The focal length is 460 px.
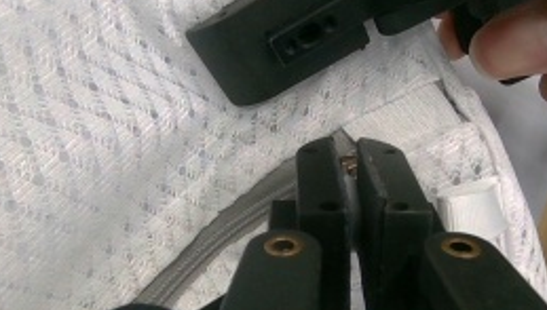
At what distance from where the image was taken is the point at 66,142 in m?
0.125

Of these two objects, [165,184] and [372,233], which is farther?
[165,184]

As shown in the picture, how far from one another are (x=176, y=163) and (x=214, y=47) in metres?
0.037

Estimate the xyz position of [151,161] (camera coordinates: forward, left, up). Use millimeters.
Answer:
(133, 34, -2)

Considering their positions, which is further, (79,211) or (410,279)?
(79,211)

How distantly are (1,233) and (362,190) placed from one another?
87 millimetres

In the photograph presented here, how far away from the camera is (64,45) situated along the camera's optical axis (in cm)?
13.4

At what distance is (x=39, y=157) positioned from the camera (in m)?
0.122

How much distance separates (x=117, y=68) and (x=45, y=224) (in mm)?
47

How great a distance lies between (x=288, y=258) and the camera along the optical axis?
73 mm

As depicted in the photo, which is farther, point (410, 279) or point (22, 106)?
point (22, 106)

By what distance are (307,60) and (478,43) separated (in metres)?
0.044

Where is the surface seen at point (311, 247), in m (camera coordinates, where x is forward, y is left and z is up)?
(0.076, -0.006, -0.016)

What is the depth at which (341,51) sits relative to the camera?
121 millimetres

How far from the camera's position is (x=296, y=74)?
0.122m

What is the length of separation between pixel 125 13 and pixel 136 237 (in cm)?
6.3

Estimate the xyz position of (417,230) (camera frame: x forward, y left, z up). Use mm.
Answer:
(79, -26, -14)

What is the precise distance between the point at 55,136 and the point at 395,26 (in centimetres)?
9.2

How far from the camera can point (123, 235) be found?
0.126 meters

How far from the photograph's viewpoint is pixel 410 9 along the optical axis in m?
0.113

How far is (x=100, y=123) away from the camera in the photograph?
12.9 centimetres
